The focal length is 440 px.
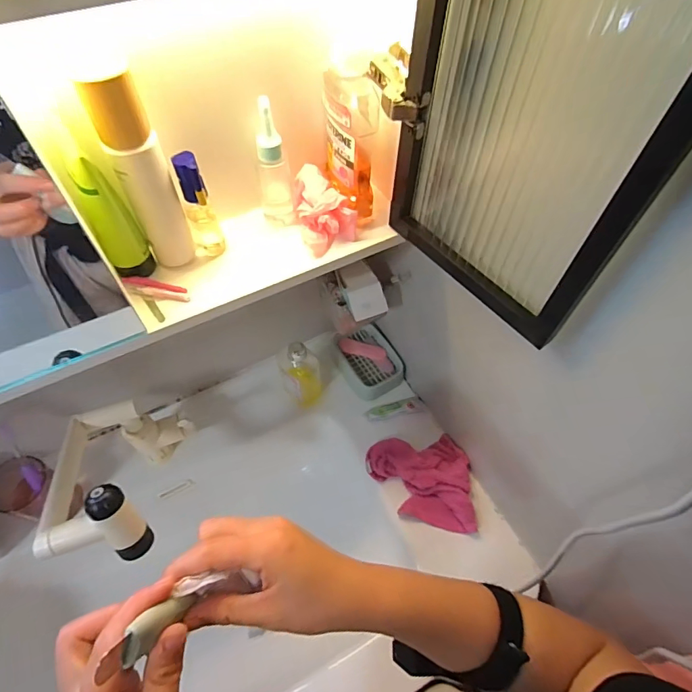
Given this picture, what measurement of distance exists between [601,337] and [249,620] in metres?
0.345

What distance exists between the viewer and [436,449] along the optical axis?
68.5 centimetres

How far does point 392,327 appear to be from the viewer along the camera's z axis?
0.745m

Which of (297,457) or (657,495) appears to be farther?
(297,457)

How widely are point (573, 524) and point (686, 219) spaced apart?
1.215ft

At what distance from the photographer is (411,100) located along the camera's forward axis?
356 mm

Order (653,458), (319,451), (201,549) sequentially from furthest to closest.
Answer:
(319,451), (653,458), (201,549)

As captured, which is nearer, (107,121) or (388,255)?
(107,121)

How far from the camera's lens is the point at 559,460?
0.483 metres

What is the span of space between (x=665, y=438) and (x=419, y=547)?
1.245 ft

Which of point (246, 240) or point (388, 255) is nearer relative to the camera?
point (246, 240)

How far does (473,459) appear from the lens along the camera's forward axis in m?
0.661

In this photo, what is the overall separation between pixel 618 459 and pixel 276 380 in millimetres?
496

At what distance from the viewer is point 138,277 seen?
0.415m

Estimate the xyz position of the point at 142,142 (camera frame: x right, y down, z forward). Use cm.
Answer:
(-15.3, -15.3, 33.2)

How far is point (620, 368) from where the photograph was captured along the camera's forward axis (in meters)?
0.374

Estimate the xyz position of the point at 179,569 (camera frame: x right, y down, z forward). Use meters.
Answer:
(-0.101, 0.135, 0.268)

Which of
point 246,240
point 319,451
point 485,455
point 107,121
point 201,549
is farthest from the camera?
point 319,451

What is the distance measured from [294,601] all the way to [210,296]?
27.0cm

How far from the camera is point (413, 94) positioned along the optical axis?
0.350m

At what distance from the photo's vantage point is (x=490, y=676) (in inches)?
12.85

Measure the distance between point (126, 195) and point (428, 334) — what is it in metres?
0.416

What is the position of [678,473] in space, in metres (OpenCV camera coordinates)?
(0.276, 0.106, 0.368)
